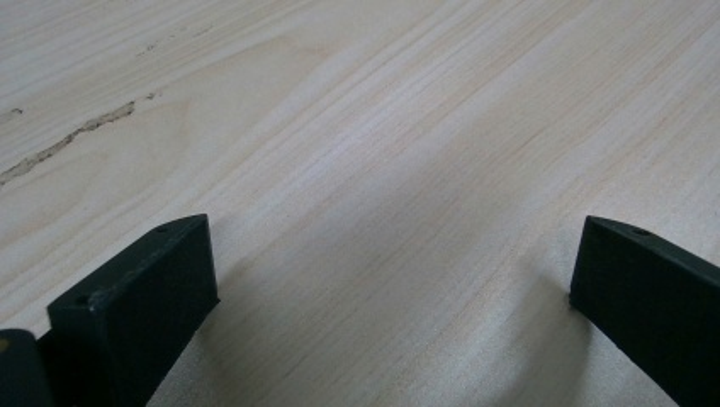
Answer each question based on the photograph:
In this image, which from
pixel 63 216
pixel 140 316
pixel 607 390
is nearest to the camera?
pixel 140 316

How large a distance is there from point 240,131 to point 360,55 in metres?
0.05

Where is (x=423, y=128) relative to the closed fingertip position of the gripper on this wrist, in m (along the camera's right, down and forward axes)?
(0.011, -0.031, 0.009)

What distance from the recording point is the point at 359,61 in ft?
0.44

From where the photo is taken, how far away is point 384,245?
0.10 metres

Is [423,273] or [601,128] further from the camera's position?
[601,128]

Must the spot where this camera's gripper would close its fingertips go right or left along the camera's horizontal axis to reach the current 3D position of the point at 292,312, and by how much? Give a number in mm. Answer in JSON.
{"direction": "left", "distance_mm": 27}

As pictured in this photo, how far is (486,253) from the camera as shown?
10.2 cm

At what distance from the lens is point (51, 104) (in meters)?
0.13

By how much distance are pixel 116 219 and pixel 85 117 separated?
0.04 meters

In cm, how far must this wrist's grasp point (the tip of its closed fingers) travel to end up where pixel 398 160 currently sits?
2.0

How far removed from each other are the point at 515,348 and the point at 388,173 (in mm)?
59

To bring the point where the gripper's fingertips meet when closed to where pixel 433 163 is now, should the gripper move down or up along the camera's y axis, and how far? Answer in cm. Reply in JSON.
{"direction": "up", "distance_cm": 1.9}

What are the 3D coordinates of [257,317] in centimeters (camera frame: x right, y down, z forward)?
(-2.6, 3.0, 9.4)

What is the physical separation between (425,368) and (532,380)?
2.6cm

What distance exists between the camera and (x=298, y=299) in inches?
3.78

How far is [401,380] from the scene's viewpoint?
0.09 metres

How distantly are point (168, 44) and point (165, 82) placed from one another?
0.02 m

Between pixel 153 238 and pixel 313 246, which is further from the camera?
pixel 313 246

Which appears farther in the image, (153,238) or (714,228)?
(714,228)

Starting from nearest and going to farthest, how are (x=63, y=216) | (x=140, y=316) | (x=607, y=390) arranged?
1. (x=140, y=316)
2. (x=607, y=390)
3. (x=63, y=216)

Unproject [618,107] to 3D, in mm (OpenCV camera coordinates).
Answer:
(90, -33, 126)

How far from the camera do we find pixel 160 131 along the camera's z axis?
0.396ft

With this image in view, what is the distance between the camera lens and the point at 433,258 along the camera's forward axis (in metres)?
0.10

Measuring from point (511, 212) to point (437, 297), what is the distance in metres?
0.04

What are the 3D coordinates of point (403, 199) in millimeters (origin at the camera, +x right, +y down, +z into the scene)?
(13, -1, 109)

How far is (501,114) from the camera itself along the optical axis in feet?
0.41
